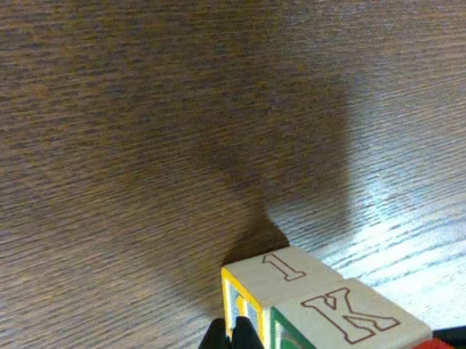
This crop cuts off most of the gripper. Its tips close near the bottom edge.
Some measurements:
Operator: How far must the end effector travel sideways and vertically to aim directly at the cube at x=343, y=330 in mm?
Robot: right 29; up 0
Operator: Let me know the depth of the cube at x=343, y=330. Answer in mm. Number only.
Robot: 97
